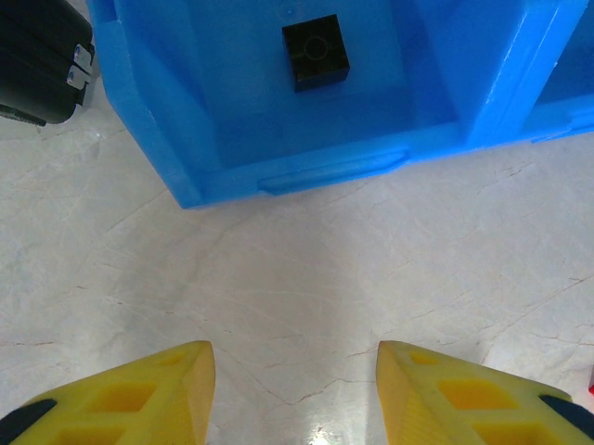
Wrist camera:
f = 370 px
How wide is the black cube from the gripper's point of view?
31 millimetres
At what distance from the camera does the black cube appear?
205 millimetres
